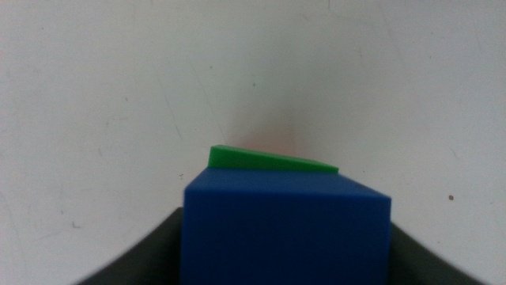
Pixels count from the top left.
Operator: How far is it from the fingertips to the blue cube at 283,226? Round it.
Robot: 0.03 metres.
